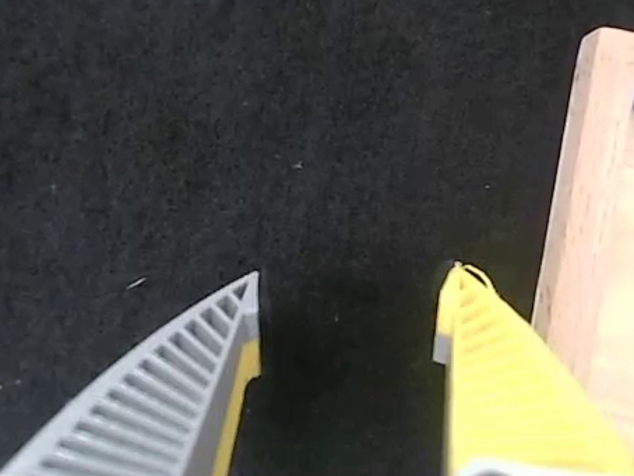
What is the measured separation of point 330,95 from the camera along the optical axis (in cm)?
13.8

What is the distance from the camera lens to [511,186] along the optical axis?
0.466ft

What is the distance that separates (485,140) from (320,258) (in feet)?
0.15

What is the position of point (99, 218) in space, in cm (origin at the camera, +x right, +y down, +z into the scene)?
(-4.6, -0.4, 13.3)

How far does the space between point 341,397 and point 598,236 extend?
0.07m

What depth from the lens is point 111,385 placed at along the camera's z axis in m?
0.10

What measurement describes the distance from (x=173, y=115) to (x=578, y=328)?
0.10 metres

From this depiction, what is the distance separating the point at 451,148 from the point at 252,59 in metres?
0.05

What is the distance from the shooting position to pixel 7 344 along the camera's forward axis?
132mm

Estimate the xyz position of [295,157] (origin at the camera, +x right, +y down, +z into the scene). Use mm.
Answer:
(-5, -18, 137)

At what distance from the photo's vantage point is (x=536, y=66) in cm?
14.2

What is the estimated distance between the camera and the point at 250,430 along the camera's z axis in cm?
13.7

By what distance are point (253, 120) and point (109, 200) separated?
0.115 ft

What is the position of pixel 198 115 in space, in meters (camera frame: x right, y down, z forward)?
(-0.026, -0.027, 0.135)

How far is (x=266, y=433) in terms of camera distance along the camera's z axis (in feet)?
0.45

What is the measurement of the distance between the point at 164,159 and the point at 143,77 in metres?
0.02

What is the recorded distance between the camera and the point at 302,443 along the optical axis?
0.14 meters

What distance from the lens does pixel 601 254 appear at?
13.9cm
